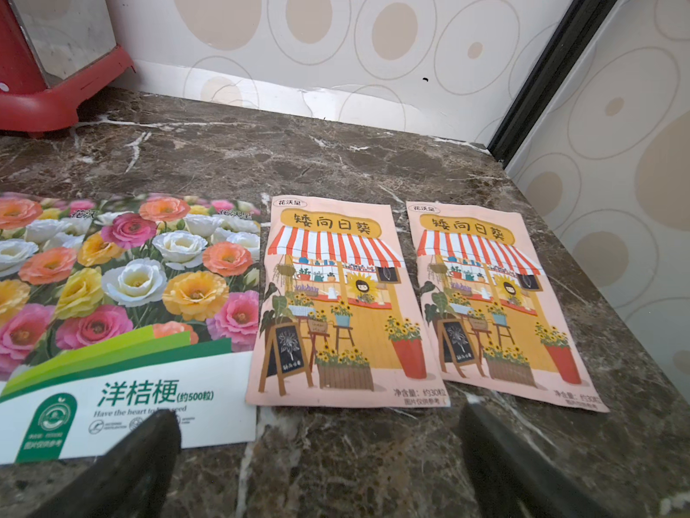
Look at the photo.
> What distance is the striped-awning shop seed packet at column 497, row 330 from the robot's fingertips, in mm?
172 mm.
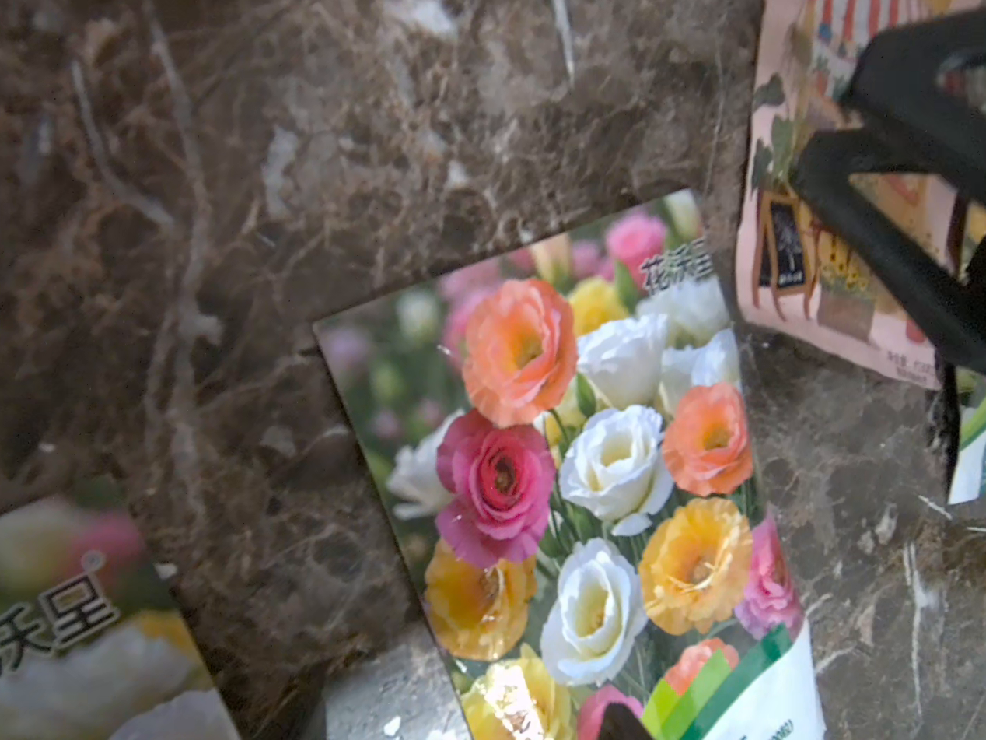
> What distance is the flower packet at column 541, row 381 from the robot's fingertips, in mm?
72 mm.
